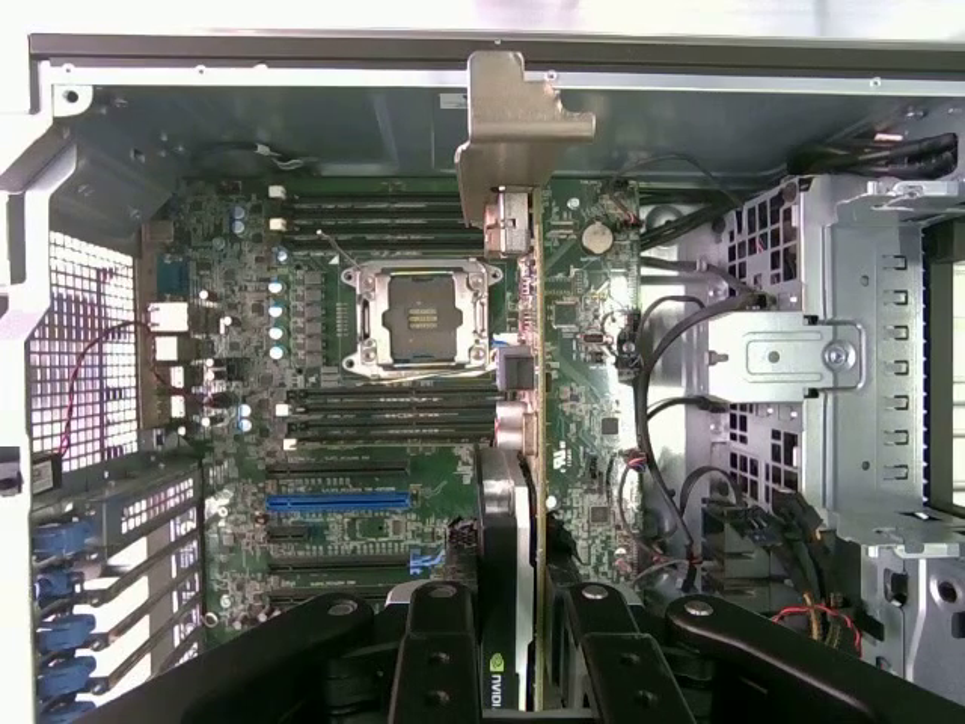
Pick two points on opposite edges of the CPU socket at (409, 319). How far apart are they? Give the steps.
Real size ≈ 8.3 cm
Edges: (356, 319), (487, 319)
Size in the image = 487 - 356 = 131 px
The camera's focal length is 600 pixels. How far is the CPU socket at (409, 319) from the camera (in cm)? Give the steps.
Distance = focal length · real size / size in the image = 600 · 8.3 / 131 = 38.0 cm
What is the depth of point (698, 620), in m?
0.097
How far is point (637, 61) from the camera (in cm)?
23.9
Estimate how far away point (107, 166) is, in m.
0.266
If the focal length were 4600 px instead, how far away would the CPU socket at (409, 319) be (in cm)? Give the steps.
Distance = focal length · real size / size in the image = 4600 · 8.3 / 131 = 291.5 cm
